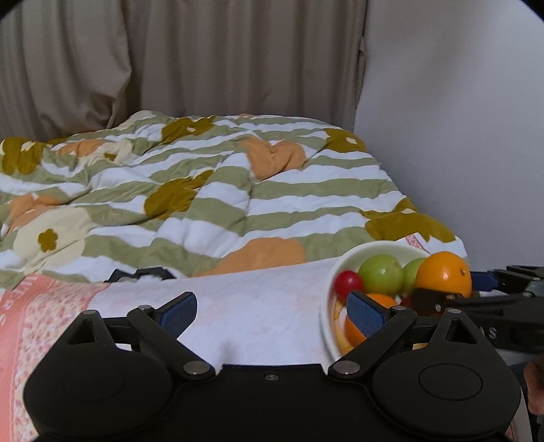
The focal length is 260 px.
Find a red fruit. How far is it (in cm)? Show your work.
Position in the image: (347, 281)
Endpoints: (334, 293), (359, 276)
Span in pixels = √((359 − 334)² + (293 − 276)²) = 30 px
True span ≈ 3.1 cm
Distance = focal length × true span ÷ span in pixels = 260 × 3.1 ÷ 30 = 26.9 cm
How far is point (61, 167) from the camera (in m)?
0.647
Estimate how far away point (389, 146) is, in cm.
97.5
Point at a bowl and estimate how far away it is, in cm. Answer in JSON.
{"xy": [371, 248], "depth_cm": 28.8}
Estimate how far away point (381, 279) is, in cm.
24.6
